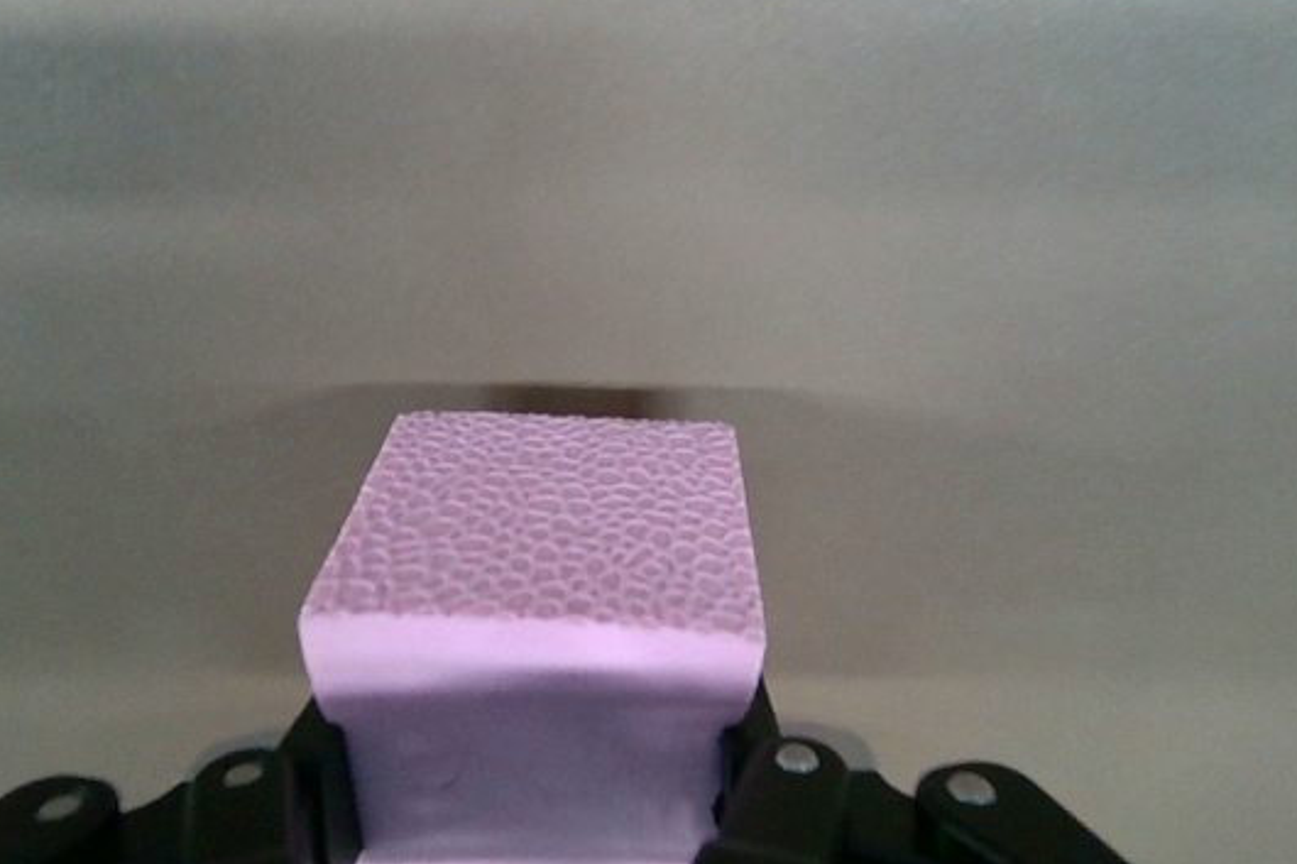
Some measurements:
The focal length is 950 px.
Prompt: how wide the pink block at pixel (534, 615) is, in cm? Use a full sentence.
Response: In reality, the pink block at pixel (534, 615) is 5.8 cm wide.

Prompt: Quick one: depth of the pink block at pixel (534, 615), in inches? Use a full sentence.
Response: The pink block at pixel (534, 615) has a depth from the camera of 4.7 in.

